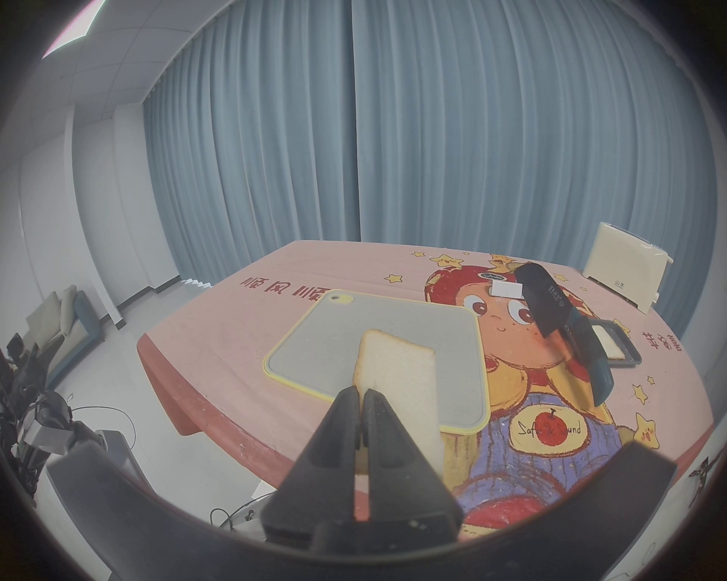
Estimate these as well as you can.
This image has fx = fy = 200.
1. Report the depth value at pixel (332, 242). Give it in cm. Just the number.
63.2
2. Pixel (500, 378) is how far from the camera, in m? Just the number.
0.183
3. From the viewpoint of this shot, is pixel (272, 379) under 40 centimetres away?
yes
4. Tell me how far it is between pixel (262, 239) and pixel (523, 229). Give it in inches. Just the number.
67.7
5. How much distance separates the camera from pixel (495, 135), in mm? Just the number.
644
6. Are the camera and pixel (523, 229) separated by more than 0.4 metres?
yes
